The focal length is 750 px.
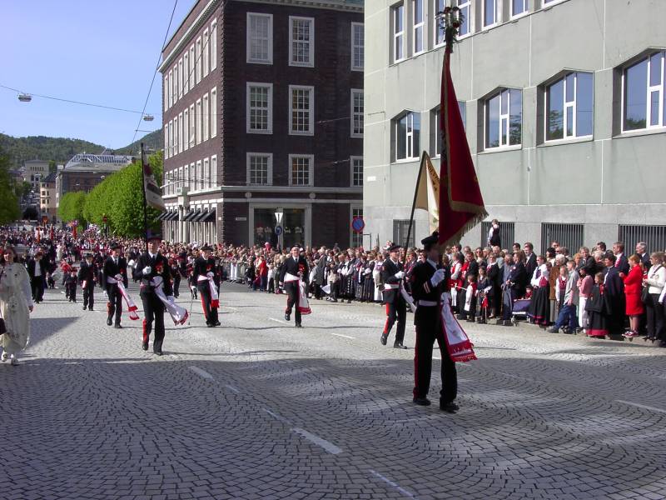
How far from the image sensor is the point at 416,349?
30.0ft

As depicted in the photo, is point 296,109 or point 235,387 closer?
point 235,387

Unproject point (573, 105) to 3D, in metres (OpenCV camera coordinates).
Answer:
(7.33, -4.41, 22.80)

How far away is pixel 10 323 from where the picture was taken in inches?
504

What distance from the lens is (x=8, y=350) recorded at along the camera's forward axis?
1274 cm

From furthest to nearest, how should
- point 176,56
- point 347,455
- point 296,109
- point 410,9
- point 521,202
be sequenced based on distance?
point 176,56, point 296,109, point 410,9, point 521,202, point 347,455

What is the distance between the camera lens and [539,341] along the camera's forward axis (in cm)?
1592

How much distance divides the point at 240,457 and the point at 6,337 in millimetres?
7451

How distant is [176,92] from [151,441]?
6772 cm

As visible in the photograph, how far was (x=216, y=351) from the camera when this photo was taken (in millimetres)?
14047

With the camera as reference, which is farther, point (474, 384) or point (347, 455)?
point (474, 384)

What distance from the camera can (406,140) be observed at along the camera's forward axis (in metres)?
32.1

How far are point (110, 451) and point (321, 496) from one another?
245cm

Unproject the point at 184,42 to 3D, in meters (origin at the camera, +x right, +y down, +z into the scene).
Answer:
(-13.13, -18.27, 65.94)

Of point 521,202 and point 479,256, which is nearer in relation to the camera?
point 479,256

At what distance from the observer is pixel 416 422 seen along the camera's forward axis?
27.2ft

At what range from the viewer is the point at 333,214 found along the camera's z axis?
56.1 metres

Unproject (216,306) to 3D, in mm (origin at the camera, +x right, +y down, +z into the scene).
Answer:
(-2884, 1386, 18406)

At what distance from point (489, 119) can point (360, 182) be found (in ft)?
99.6

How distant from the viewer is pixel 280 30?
5444 cm

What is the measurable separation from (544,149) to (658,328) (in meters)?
10.1

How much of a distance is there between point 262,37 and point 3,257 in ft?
143

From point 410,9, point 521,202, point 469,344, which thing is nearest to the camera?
point 469,344
